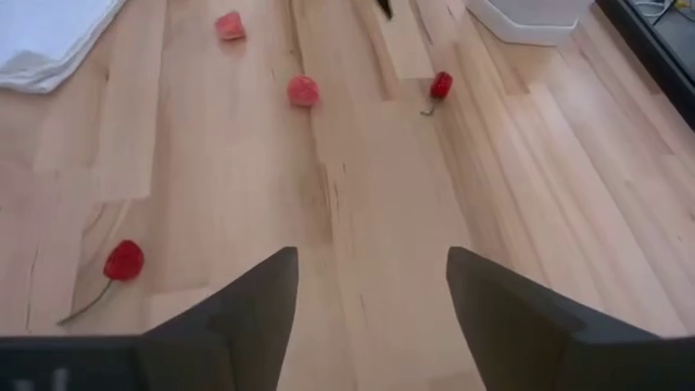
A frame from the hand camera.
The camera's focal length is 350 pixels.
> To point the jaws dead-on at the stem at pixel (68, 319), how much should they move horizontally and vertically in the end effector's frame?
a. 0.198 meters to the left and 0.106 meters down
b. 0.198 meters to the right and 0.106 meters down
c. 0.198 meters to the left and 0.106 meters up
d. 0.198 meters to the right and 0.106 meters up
a.
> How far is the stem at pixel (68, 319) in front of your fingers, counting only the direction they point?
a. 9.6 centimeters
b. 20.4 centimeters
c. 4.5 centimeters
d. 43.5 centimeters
a.
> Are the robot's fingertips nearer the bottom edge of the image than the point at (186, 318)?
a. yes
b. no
b.
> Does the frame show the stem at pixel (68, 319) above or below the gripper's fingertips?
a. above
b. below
b.
